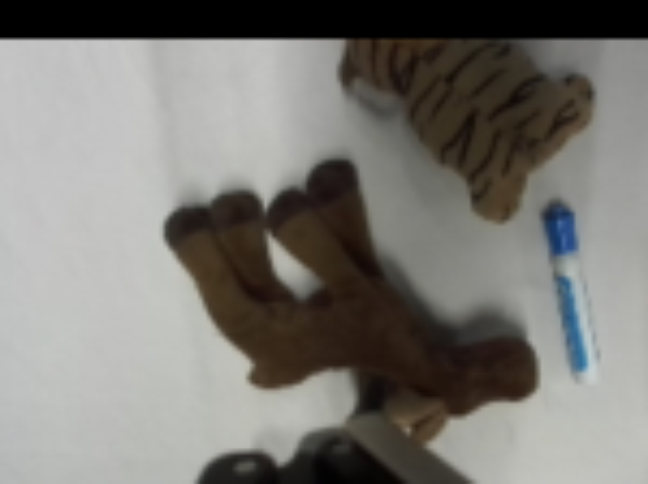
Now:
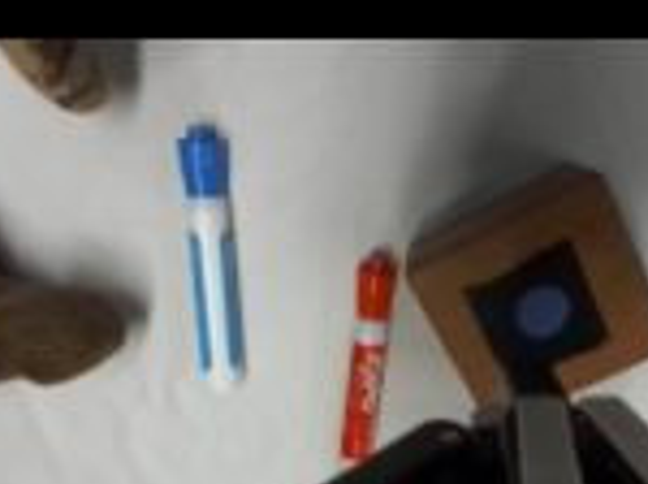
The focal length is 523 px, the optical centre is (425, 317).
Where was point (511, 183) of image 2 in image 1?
out of view
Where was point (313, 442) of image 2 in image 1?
out of view
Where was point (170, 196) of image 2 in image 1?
[535, 257]
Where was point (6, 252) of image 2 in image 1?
[429, 328]
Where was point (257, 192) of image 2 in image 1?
[592, 238]
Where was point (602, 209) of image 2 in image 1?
out of view
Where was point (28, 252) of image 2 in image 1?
[443, 324]
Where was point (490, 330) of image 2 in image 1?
out of view
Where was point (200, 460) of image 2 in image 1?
[570, 438]
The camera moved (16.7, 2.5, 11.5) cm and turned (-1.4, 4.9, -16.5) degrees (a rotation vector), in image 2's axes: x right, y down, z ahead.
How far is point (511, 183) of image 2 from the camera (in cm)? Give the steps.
Match in image 1: out of view, so can't triangulate
Estimated depth ~ 23.3 cm
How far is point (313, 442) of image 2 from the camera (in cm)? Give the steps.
Match in image 1: out of view, so can't triangulate
Estimated depth ~ 27.8 cm
